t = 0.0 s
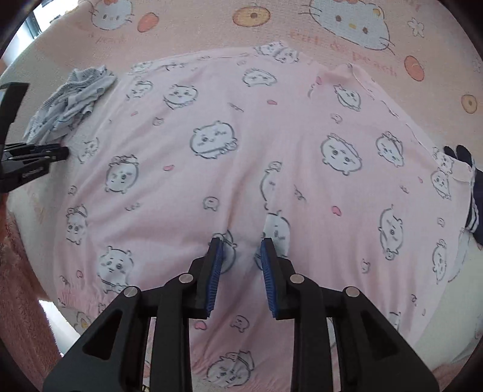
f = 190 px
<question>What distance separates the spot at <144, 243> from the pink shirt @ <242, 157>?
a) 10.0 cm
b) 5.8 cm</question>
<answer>a</answer>
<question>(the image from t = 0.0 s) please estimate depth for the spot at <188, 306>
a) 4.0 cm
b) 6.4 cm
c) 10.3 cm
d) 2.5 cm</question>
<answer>b</answer>
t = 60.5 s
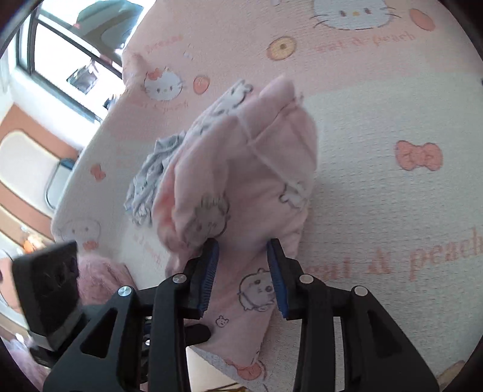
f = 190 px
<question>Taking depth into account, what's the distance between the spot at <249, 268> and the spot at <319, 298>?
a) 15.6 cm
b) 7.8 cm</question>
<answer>b</answer>
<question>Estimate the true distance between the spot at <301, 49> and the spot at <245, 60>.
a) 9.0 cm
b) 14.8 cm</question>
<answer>b</answer>
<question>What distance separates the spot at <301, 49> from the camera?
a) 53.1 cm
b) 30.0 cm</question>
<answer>b</answer>
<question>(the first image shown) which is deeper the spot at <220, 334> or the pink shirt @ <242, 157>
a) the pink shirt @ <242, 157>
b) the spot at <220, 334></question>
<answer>a</answer>
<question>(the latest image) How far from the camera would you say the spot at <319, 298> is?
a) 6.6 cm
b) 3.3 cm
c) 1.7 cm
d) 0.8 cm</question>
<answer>a</answer>
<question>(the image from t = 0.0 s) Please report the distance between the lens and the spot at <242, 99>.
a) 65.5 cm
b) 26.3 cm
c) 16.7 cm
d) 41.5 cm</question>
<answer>c</answer>
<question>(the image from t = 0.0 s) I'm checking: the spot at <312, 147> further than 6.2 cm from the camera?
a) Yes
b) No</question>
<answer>a</answer>
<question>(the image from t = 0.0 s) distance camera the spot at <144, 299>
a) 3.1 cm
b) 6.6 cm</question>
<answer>b</answer>
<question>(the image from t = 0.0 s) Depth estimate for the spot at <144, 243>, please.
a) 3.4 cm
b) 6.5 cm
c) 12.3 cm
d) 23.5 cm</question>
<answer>c</answer>
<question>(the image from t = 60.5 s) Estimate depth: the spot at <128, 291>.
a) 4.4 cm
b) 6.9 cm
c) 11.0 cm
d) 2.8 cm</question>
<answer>b</answer>
